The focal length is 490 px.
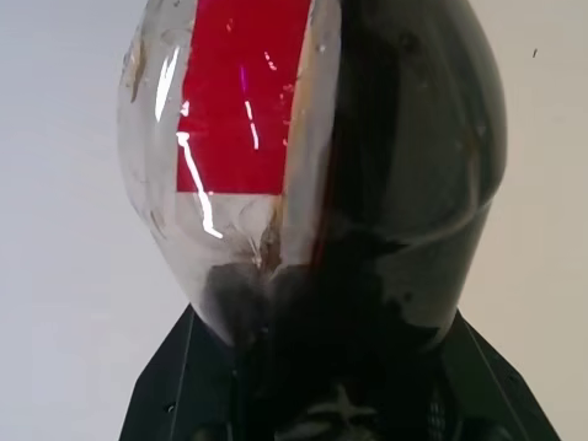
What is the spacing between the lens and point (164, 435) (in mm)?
59

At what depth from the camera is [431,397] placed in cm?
7.0

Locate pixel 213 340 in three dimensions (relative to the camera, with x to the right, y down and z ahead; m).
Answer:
(-0.012, 0.017, 0.069)

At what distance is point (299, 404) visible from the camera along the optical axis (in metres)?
0.066

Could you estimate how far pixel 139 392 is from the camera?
0.210 ft

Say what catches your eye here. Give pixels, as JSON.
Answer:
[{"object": "red label", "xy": [245, 66]}, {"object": "dark drink", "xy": [416, 139]}]

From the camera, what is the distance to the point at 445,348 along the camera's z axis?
7.3 centimetres

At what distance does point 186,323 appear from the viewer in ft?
0.240

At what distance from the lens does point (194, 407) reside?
0.201ft

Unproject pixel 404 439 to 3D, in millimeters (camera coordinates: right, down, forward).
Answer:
(16, 32, 71)

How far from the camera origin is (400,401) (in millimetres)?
68
